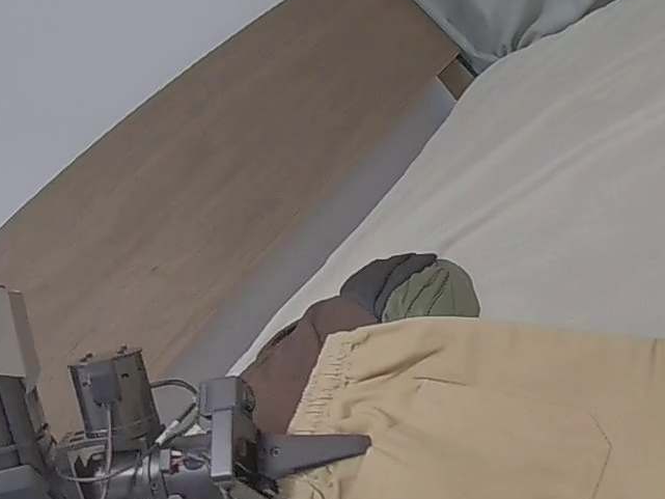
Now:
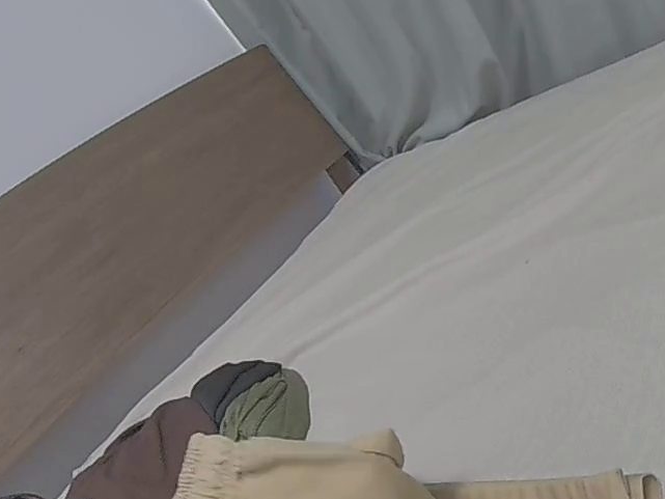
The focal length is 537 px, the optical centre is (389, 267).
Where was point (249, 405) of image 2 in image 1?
[413, 293]
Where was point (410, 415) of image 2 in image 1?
[594, 289]
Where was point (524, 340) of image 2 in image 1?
out of view
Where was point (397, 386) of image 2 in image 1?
[576, 261]
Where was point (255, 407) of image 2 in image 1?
[420, 295]
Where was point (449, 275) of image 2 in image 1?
[609, 152]
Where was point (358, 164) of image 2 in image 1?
[471, 66]
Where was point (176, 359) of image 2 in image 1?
[307, 270]
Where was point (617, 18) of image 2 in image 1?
out of view
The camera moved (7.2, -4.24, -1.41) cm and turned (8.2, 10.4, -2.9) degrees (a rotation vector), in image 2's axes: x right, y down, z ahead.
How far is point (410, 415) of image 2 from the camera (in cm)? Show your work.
Match in image 1: (594, 289)
Lens distortion: too large to triangulate
Estimated depth ≈ 45.4 cm
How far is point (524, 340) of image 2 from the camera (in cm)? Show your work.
Match in image 1: out of view, so can't triangulate
Estimated depth ≈ 44.1 cm
